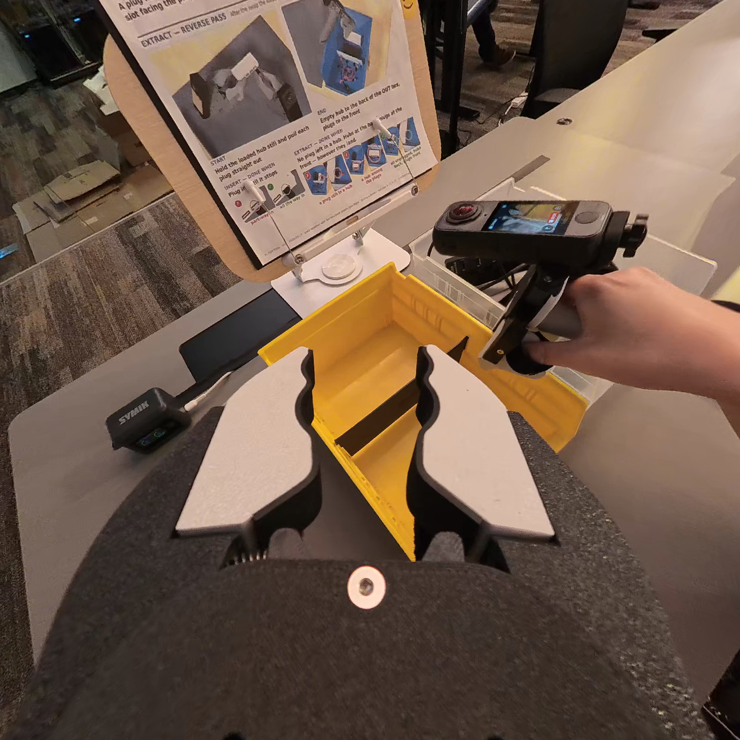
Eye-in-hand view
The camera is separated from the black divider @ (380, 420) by 0.37 m.
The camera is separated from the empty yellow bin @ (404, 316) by 0.46 m.
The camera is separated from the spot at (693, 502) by 0.32 m.
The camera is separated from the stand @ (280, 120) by 0.33 m.
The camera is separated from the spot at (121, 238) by 2.07 m.
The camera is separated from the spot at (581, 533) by 0.06 m.
